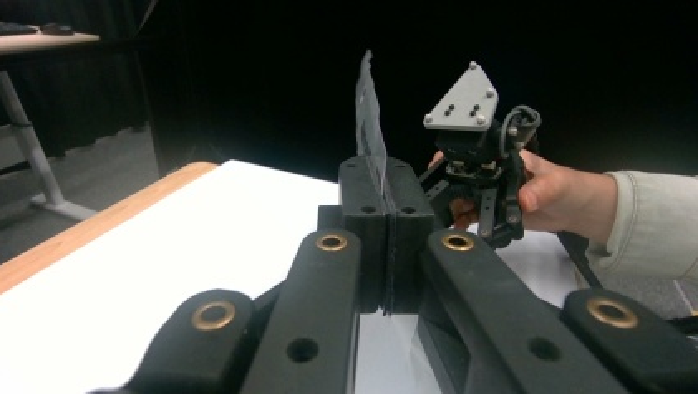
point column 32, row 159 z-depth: 145 centimetres
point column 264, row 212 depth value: 47 centimetres
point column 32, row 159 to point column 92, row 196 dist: 29 centimetres
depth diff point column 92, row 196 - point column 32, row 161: 24 centimetres
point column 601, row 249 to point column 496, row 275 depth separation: 27 centimetres
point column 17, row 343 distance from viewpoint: 29 centimetres
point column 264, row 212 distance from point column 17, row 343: 26 centimetres
